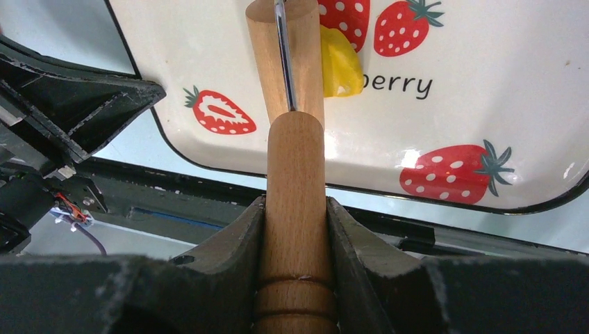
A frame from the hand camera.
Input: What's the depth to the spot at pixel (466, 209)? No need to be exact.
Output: 29 cm
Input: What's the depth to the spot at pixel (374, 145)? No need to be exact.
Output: 26 cm
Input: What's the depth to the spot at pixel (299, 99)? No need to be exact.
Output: 18 cm
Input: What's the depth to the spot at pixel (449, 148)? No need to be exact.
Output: 24 cm
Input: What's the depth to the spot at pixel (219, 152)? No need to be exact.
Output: 30 cm
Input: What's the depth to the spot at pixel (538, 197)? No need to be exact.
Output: 24 cm
